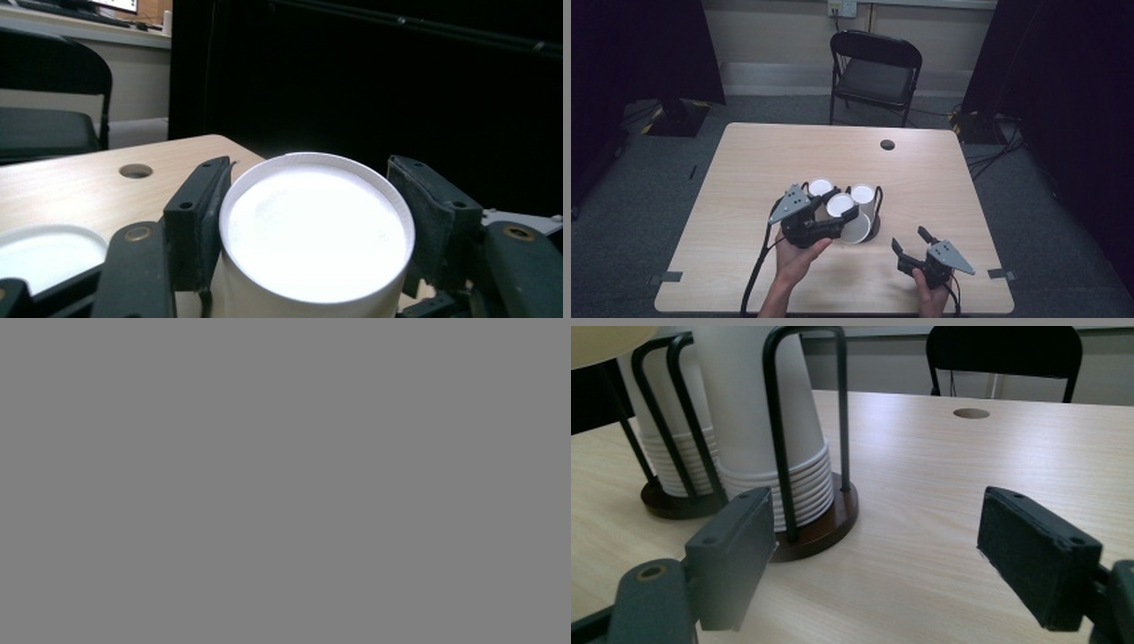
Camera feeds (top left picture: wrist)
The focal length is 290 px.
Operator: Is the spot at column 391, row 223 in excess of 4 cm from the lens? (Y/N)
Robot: Y
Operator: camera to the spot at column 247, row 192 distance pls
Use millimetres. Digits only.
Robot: 91
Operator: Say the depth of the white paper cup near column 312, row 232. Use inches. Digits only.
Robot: 3.2
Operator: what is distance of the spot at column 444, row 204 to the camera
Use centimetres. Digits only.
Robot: 7.3
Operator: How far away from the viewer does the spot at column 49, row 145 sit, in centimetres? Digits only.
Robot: 89.6
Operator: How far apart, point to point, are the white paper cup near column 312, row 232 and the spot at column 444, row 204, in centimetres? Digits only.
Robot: 3.5
